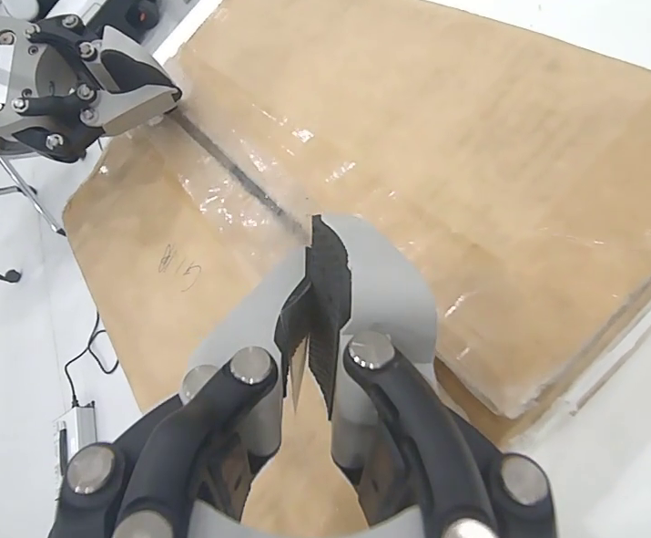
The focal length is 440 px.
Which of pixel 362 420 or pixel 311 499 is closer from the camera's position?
pixel 362 420

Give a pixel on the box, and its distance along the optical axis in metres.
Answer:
(479,124), 0.160 metres

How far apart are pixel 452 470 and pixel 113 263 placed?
247 millimetres

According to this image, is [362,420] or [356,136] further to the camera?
[356,136]

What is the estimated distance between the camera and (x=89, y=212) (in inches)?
11.52

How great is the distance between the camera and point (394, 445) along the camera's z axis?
0.250 feet

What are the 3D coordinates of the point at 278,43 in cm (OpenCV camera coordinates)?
(-2.8, -12.7, 24.0)

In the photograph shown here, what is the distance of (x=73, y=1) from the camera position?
1.758 metres

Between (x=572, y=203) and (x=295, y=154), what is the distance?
0.398 ft

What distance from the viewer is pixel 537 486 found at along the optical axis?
0.227 ft

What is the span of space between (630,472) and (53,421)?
1.737 metres

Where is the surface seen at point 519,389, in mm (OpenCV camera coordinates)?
(53, 34, 122)

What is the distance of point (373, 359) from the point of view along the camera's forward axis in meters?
0.085

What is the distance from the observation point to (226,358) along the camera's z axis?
9.0 centimetres

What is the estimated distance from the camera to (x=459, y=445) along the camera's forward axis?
2.80 inches

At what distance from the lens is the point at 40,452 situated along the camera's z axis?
4.876 ft

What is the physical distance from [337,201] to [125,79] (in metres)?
0.160

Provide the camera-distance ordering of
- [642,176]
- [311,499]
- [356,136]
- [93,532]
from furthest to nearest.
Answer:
1. [356,136]
2. [311,499]
3. [642,176]
4. [93,532]
